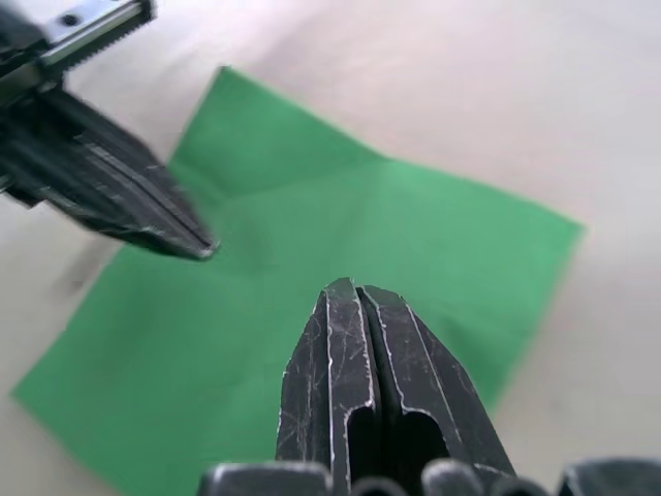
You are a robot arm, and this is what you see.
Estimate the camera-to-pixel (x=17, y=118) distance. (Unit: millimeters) 125 millimetres
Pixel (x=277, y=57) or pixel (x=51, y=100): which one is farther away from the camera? Pixel (x=277, y=57)
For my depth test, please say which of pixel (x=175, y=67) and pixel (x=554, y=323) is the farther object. Pixel (x=175, y=67)
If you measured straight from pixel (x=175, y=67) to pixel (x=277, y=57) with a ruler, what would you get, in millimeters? 55 millimetres
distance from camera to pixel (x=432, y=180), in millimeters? 154 millimetres
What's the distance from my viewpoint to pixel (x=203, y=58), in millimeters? 207 millimetres
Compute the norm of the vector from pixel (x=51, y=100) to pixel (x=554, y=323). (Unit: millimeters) 174 millimetres
